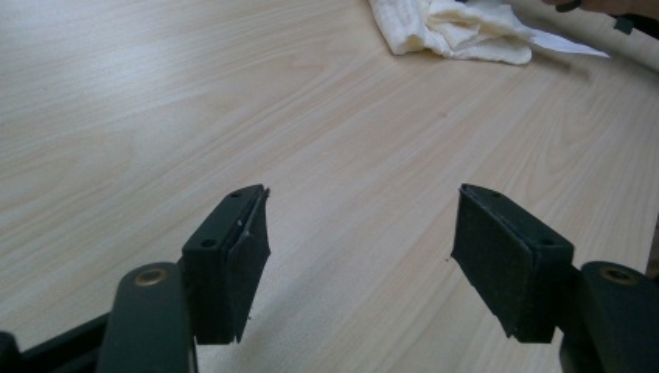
Can you tell me which is farther away, point <468, 224> or the cloth at <449, 27>? the cloth at <449, 27>
What's the camera depth reading for point <353, 174>, in inches? about 7.7 inches
What's the z-distance of point <617, 95> from the camera, in inches? about 12.6 inches
4 inches: is point <205, 202> farther than that from the camera? (Y/N) Y
Is it point <580, 87> or point <605, 325> that's farther from the camera? point <580, 87>
Where along the depth axis is point <568, 123>, counting from the camera, in inches? about 10.8 inches
Say how far point <468, 224> is from the cloth at <449, 27>. Answer in inches. about 10.3 inches
